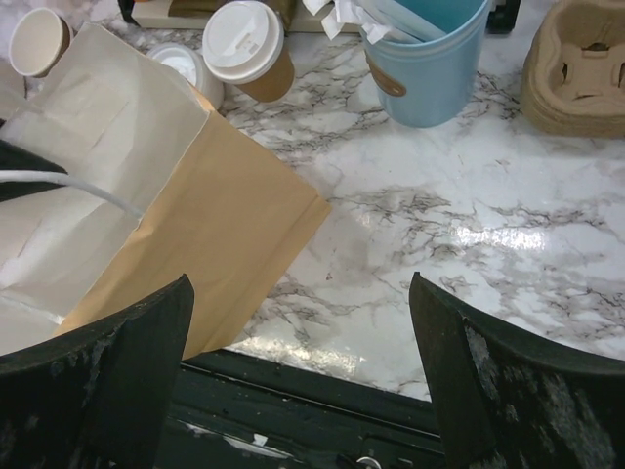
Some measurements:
Q1. the camera and the lidded paper cup @ (249, 44) more than 20 cm apart?
A1. Yes

Q2. the camera and pixel (519, 74) more than 60 cm apart?
A2. No

Q3. the camera and pixel (177, 46) more than 70 cm apart?
A3. No

Q4. the camera and pixel (341, 372) more than 20 cm apart?
A4. Yes

Q5. the camera and pixel (371, 124) more than 70 cm apart?
A5. No

Q6. the camera and pixel (276, 86) more than 20 cm apart?
A6. Yes

